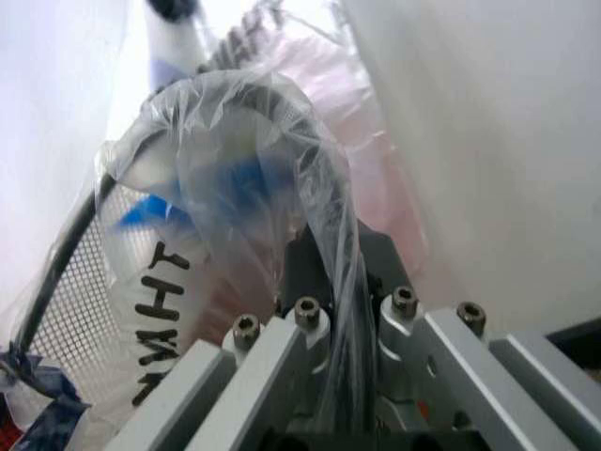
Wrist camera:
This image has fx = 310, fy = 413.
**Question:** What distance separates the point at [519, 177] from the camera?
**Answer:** 332 mm, roughly.

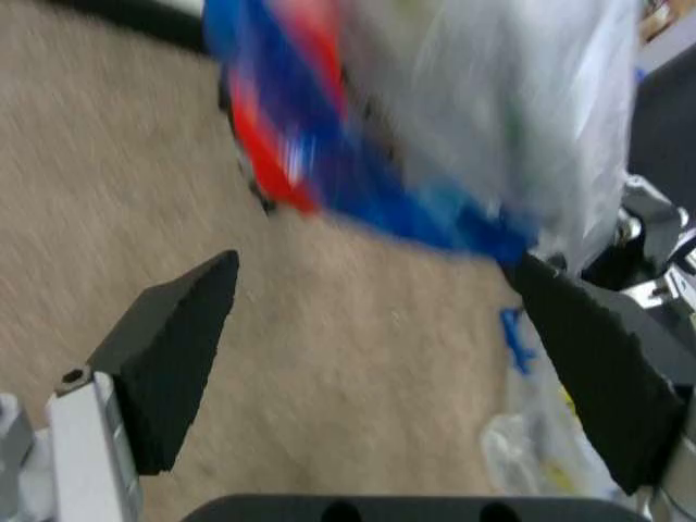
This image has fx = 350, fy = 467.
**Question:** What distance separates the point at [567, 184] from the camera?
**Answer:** 144 mm, roughly.

